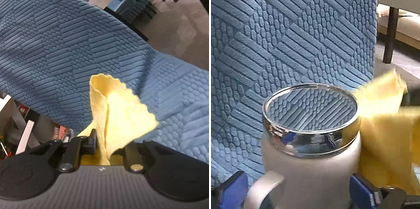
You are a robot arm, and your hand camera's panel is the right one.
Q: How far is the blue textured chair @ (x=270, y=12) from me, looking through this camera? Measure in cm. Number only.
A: 31.0
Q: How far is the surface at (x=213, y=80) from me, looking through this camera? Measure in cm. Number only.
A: 30.6
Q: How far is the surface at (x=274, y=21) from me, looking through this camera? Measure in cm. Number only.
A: 31.8
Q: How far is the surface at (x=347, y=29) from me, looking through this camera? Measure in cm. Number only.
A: 37.7
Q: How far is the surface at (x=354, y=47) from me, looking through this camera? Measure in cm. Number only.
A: 39.4
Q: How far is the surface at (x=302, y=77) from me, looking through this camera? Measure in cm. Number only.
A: 36.4
